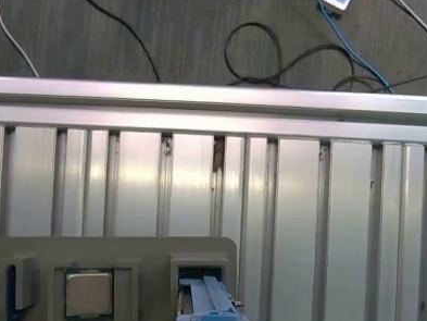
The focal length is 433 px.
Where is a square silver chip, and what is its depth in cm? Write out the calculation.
Location: (89, 294)
Edges: (89, 270), (89, 318)
Size in the image = 318 - 270 = 48 px
Real size ~ 3.4 cm
Distance = focal length * real size / size in the image = 433 * 3.4 / 48 = 30.7 cm
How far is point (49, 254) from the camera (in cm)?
31.4
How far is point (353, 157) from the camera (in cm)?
32.5
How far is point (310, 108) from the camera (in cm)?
32.5
